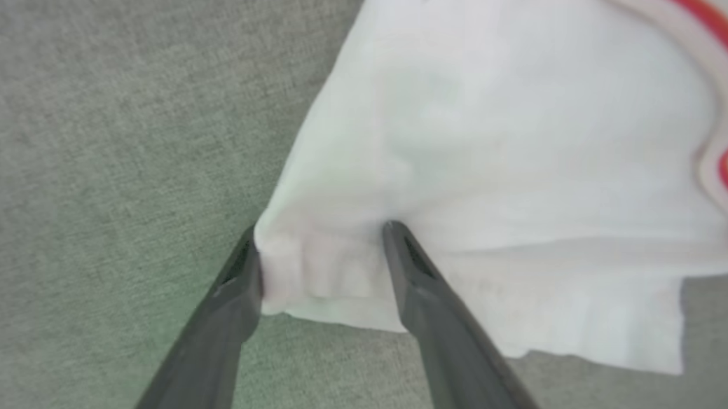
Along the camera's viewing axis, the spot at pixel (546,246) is 0.108 metres out.
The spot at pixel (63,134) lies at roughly 0.079 metres from the camera.
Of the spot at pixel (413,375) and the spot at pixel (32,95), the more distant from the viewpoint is the spot at pixel (413,375).
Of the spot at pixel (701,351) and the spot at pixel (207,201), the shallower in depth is the spot at pixel (207,201).
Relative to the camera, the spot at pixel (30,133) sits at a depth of 0.078 metres.
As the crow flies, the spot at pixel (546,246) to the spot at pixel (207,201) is 0.097 metres.
